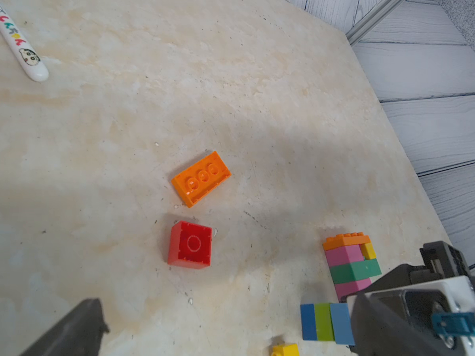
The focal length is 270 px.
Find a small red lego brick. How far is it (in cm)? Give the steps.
Location: (190, 251)
Edges: (170, 242), (211, 247)
Apparent size = √((211 − 170)² + (247 − 242)²) = 41 px
Physical size ≈ 3.6 cm
Distance from the camera = focal length × physical size / apparent size = 270 × 3.6 / 41 = 23.7 cm
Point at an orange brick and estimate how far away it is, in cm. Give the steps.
Location: (195, 182)
Edges: (192, 165), (210, 191)
Apparent size = √((210 − 192)² + (191 − 165)²) = 32 px
Physical size ≈ 3.1 cm
Distance from the camera = focal length × physical size / apparent size = 270 × 3.1 / 32 = 26.2 cm
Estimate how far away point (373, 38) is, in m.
0.775
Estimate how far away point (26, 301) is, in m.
0.169
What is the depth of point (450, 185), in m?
0.635
